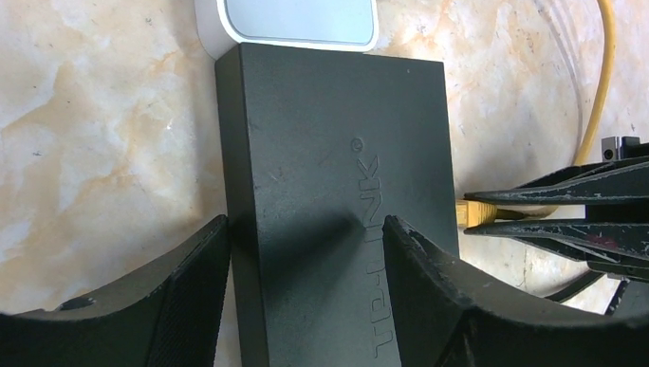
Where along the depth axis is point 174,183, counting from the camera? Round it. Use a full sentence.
In this image, the depth of point 174,183 is roughly 14 cm.

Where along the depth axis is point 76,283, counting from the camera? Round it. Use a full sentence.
In this image, the depth of point 76,283 is roughly 13 cm.

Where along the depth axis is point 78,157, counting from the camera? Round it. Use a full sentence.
In this image, the depth of point 78,157 is roughly 13 cm.

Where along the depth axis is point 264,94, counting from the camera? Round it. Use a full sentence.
In this image, the depth of point 264,94 is roughly 13 cm.

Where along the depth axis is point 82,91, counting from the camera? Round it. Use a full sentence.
In this image, the depth of point 82,91 is roughly 13 cm.

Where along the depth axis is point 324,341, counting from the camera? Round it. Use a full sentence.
In this image, the depth of point 324,341 is roughly 15 cm.

